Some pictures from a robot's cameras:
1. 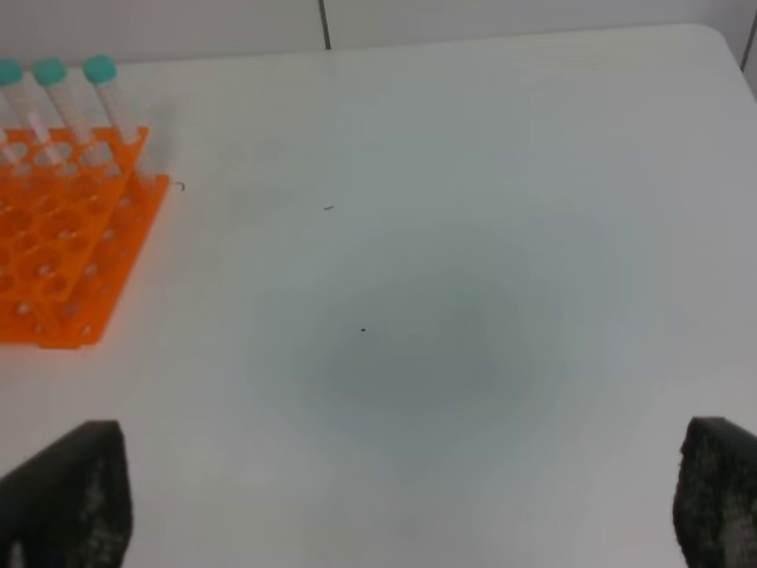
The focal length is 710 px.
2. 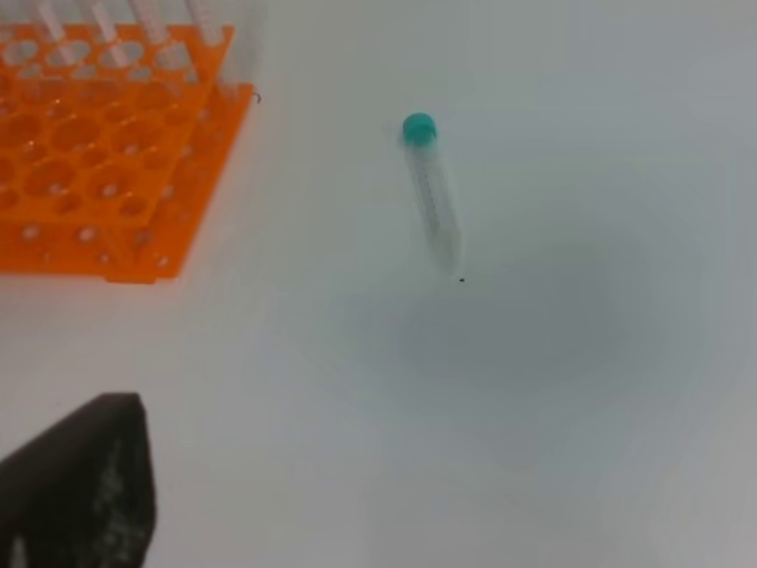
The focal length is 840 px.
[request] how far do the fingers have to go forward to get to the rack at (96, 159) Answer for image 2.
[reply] ~383 millimetres
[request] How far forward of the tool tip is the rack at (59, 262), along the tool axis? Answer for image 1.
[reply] ~356 millimetres
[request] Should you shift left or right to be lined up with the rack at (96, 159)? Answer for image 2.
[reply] left
